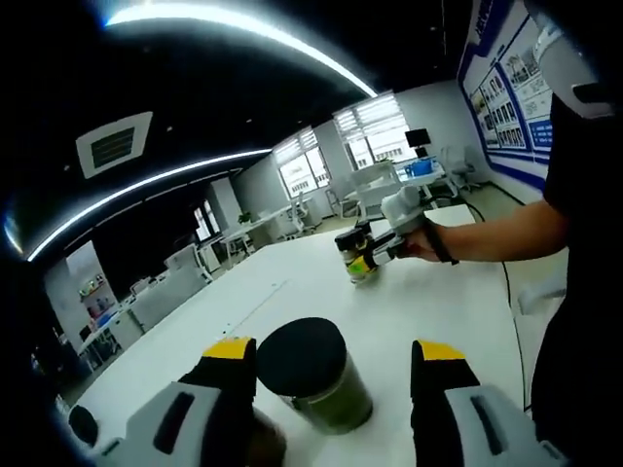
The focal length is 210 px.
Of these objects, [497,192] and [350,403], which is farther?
[497,192]

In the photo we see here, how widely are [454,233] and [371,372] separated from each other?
25.6 centimetres

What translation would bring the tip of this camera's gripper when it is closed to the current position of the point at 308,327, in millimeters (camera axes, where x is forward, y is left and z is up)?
(56, 16, -22)

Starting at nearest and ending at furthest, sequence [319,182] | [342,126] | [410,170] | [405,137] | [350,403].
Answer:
1. [350,403]
2. [410,170]
3. [405,137]
4. [342,126]
5. [319,182]

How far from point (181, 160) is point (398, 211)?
13.501 feet

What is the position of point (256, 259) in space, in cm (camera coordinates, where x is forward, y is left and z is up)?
(105.4, 38.5, -5.1)

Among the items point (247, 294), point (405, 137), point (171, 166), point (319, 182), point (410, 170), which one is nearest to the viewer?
point (247, 294)

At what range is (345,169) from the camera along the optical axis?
4.70 m

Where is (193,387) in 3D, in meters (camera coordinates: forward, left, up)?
(0.047, 0.047, -0.048)

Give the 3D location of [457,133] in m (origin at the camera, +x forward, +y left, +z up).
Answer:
(3.118, -2.653, 2.392)

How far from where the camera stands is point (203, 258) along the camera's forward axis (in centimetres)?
464.3

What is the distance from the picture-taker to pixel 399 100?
11.070 feet

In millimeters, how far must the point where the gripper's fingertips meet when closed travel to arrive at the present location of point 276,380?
60

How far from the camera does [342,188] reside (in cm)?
282.0

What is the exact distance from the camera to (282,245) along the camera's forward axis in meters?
1.11

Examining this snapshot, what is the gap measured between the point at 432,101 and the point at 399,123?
0.94 meters

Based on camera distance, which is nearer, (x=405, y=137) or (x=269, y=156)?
(x=405, y=137)

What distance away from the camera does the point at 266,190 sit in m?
5.94

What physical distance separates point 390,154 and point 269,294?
449.0 cm

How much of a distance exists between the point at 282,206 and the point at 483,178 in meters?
5.37

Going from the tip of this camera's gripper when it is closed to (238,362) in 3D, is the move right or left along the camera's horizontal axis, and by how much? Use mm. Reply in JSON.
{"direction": "left", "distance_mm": 36}

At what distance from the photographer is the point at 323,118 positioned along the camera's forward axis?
14.035ft

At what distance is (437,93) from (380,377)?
15.896ft

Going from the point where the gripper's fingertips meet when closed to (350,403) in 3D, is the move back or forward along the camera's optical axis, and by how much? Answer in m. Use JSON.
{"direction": "forward", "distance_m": 0.022}

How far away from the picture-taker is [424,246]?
0.34 meters

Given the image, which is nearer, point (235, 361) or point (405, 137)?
point (235, 361)

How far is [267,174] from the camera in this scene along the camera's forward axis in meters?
5.69
